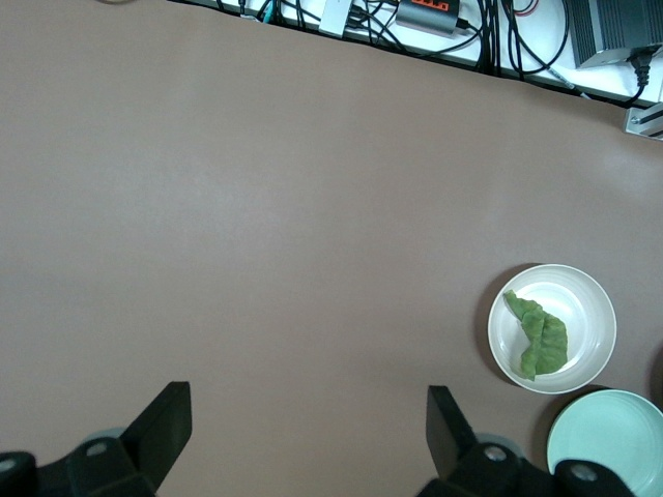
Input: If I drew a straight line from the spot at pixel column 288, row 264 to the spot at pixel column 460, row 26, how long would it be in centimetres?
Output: Roughly 46.6 cm
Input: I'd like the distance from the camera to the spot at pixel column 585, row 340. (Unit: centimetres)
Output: Roughly 62.4 cm
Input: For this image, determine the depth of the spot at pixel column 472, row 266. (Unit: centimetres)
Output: Roughly 62.9 cm
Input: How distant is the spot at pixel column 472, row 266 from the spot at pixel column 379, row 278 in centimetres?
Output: Roughly 14.8 cm
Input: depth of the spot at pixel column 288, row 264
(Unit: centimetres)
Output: Roughly 62.2 cm
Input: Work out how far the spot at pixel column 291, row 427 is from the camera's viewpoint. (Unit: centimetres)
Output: Roughly 61.9 cm
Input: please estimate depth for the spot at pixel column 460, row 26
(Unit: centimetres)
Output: Roughly 63.4 cm
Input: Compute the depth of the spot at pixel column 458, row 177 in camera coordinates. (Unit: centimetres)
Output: Roughly 63.0 cm
